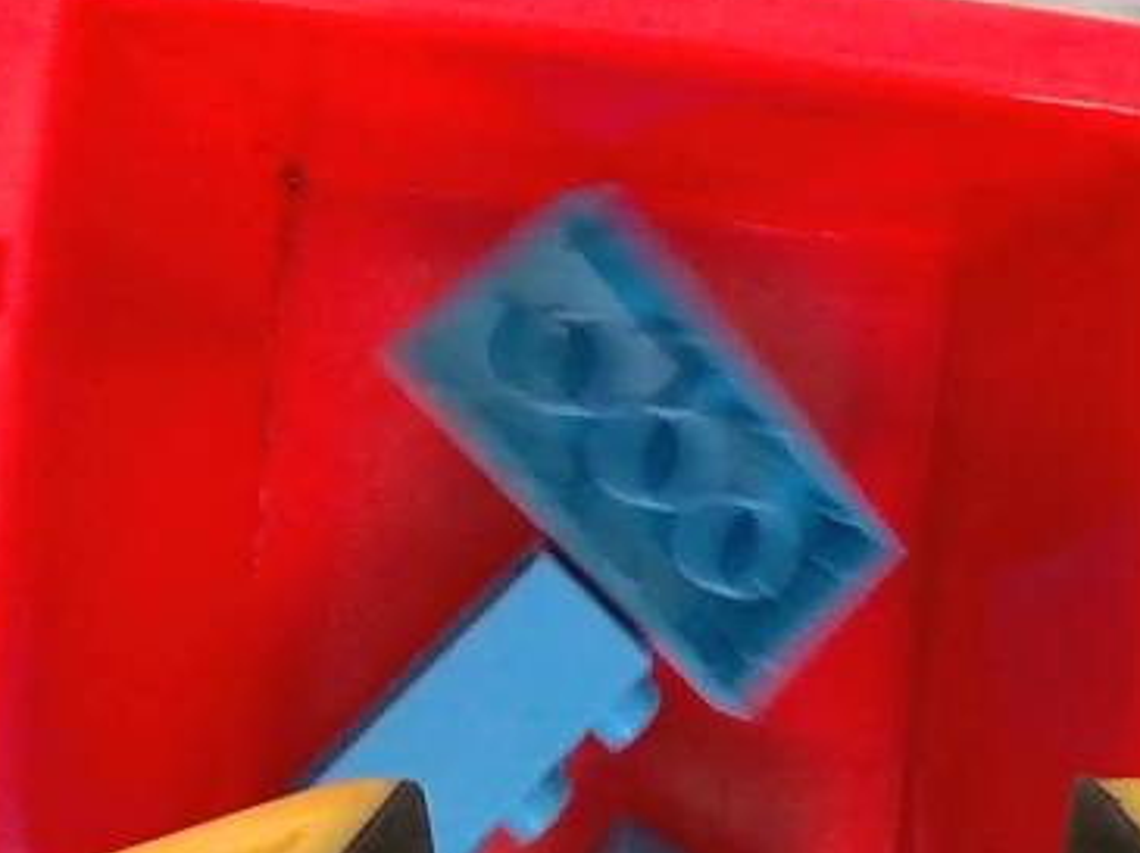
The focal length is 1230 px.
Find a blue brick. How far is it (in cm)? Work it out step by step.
Pixel: (576, 364)
Edges: (486, 264), (825, 627)
Size in the image = sqrt((825 - 486)**2 + (627 - 264)**2) = 497 px
Actual size ~ 6.2 cm
Distance = focal length * actual size / size in the image = 1230 * 6.2 / 497 = 15.3 cm
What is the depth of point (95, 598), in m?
0.120
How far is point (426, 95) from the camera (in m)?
0.127
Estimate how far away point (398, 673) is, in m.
0.177
